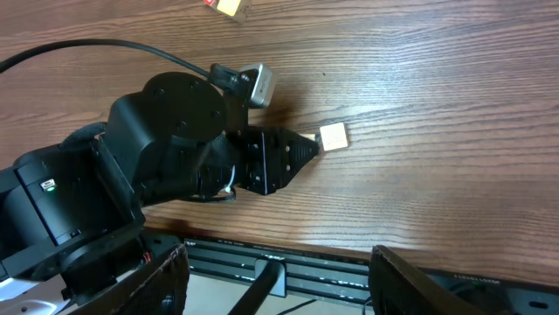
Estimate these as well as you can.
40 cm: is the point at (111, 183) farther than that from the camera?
No
